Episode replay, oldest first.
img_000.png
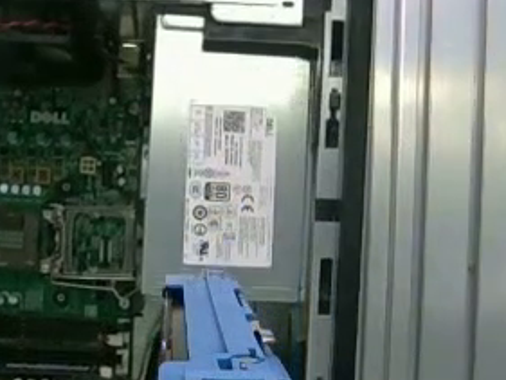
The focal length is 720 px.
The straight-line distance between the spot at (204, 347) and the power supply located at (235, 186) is 203 mm.
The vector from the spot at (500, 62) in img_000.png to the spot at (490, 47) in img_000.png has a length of 12 mm.
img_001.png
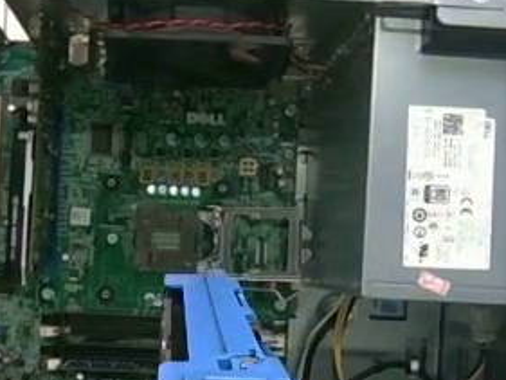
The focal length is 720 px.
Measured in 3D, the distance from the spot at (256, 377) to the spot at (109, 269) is 361 mm.
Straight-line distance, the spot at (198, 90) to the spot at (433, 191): 194 mm.
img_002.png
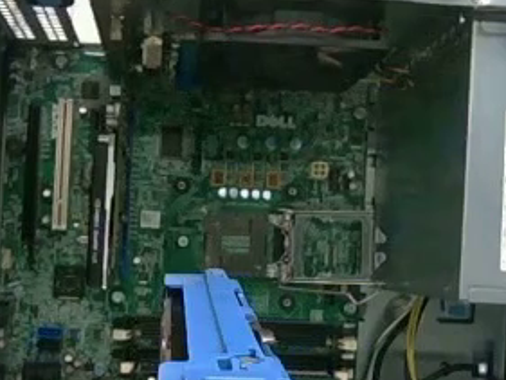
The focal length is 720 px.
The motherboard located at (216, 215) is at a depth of 480 mm.
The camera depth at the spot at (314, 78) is 413 mm.
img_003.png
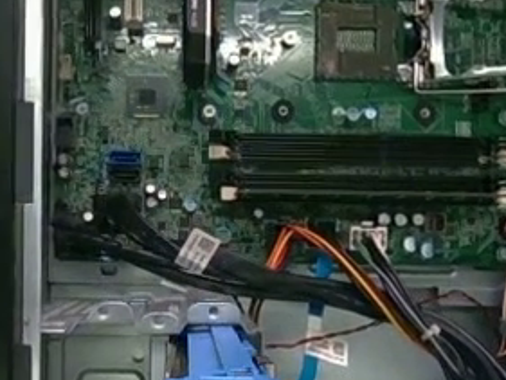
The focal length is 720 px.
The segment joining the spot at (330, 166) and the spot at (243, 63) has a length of 70 mm.
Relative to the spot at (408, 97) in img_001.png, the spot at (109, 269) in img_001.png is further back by 111 mm.
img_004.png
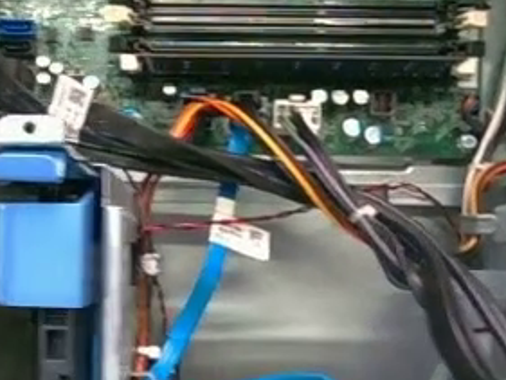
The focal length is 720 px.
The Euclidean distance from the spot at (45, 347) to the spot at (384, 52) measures 203 mm.
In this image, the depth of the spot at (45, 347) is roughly 178 mm.
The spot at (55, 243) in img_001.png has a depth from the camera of 464 mm.
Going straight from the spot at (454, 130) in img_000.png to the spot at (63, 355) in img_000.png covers 317 mm.
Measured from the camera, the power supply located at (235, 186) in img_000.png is 347 mm away.
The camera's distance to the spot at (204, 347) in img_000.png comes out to 147 mm.
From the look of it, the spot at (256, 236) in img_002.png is 481 mm from the camera.
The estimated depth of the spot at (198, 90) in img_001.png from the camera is 490 mm.
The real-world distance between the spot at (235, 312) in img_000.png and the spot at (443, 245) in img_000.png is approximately 382 mm.
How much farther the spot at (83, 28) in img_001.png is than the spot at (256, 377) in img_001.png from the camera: 310 mm.
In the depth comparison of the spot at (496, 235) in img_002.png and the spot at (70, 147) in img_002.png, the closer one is the spot at (496, 235) in img_002.png.
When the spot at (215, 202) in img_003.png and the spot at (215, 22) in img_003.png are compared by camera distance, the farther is the spot at (215, 202) in img_003.png.
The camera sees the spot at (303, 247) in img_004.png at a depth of 339 mm.
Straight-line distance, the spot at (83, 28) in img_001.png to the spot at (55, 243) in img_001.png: 140 mm.
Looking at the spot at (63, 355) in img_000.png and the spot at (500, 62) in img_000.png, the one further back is the spot at (500, 62) in img_000.png.
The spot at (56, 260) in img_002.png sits 464 mm from the camera.
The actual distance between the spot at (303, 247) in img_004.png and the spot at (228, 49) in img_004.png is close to 97 mm.
